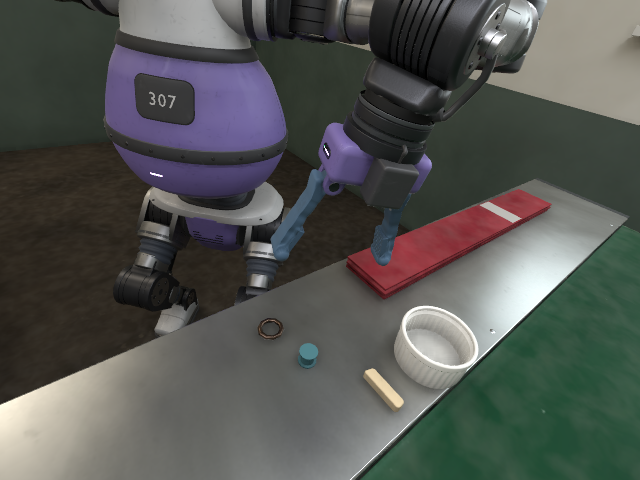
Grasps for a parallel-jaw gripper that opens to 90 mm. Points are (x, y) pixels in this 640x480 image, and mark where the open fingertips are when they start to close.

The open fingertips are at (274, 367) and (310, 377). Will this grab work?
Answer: No

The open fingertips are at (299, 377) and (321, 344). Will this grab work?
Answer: Yes

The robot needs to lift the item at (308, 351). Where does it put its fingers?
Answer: [[289, 355], [324, 363]]

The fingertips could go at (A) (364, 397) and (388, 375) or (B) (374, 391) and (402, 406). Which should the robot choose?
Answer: A

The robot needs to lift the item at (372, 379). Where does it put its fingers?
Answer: [[371, 400], [392, 383]]

